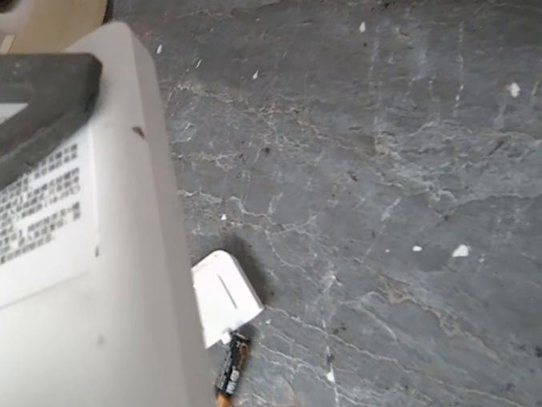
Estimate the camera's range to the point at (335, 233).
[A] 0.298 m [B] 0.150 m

A

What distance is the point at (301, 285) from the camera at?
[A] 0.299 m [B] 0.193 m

A

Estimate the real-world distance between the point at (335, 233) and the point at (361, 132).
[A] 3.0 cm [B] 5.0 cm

B

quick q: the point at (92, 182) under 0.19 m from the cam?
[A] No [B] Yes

B

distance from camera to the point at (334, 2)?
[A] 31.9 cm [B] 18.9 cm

A

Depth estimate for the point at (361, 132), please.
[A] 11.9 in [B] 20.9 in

A

